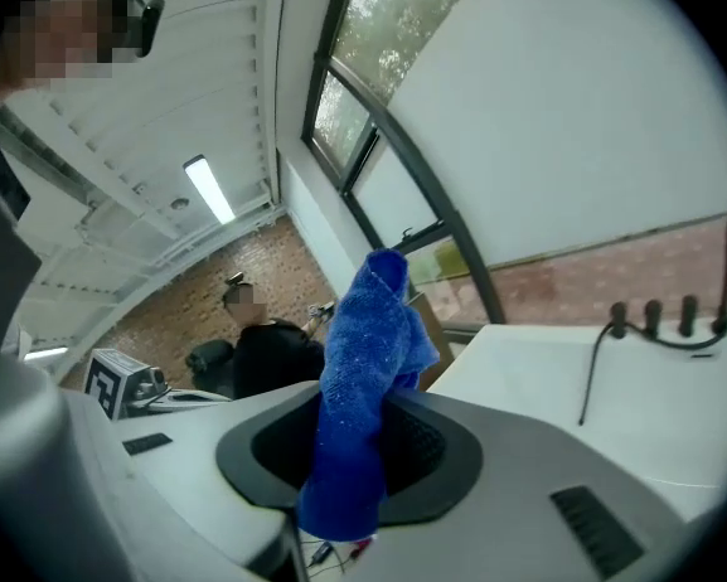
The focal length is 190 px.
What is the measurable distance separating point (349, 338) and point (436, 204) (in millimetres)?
1166

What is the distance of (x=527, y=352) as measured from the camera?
497 millimetres

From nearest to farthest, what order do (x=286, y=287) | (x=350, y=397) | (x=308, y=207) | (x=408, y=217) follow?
(x=350, y=397) → (x=408, y=217) → (x=308, y=207) → (x=286, y=287)

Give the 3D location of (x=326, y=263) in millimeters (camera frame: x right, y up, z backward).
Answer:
(-475, 354, -2420)

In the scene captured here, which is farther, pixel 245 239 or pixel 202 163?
pixel 245 239

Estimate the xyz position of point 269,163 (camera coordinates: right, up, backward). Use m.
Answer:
(-1.091, 1.504, -1.825)

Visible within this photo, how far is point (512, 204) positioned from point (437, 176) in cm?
44.7

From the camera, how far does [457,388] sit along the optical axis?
53.6 centimetres

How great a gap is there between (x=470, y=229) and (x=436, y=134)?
57.3 cm

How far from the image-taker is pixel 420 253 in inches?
59.51

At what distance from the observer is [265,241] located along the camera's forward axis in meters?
2.59

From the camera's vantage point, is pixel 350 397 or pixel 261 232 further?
pixel 261 232

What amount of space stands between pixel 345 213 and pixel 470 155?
48.51 inches

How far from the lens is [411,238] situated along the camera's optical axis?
1.41 m

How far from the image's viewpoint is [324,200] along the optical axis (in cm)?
171.1

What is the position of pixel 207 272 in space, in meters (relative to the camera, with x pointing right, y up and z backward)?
(-2.288, 0.275, -2.287)

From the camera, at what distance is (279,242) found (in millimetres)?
2655

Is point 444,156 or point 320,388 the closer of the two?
point 320,388

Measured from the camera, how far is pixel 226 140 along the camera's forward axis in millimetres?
1306

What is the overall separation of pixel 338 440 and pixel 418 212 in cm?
137.1

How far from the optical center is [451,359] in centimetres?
101.6

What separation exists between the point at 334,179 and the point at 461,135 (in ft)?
4.25

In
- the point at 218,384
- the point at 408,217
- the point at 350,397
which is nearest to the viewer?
the point at 350,397
